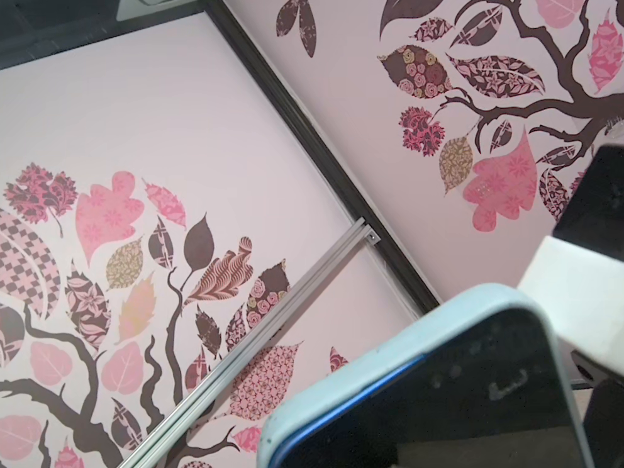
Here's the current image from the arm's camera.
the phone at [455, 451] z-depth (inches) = 3.8
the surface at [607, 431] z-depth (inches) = 5.5
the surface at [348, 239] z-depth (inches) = 33.7
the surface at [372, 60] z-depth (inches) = 29.2
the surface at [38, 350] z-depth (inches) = 21.1
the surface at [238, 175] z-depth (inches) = 31.2
